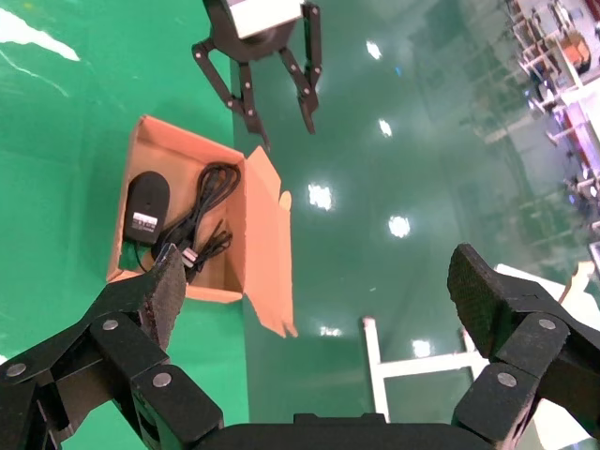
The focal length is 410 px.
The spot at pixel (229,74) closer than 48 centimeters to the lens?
Nope.
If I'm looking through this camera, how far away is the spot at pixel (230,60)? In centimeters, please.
Roughly 82.7 centimeters from the viewpoint.
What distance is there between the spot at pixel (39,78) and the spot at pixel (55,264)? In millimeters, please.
It comes to 254 millimeters.
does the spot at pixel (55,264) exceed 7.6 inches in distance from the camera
Yep.
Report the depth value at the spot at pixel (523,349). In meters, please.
0.092 meters from the camera.
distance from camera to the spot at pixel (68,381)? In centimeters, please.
About 8.9 centimeters from the camera.
